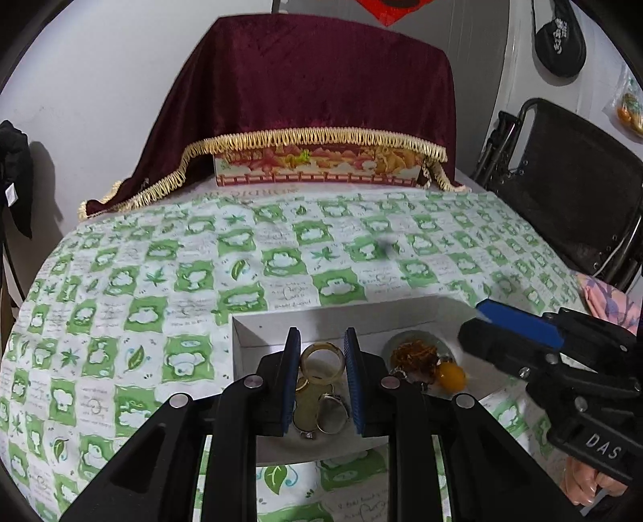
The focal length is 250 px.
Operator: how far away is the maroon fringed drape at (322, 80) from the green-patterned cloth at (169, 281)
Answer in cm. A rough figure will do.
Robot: 36 centimetres
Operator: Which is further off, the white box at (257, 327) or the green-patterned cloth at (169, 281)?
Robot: The green-patterned cloth
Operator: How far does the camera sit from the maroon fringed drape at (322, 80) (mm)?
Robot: 300 millimetres
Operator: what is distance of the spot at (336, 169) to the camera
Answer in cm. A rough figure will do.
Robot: 42 centimetres
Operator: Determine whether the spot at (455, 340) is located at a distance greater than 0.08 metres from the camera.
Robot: Yes
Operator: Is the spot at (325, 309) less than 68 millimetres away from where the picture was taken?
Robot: No
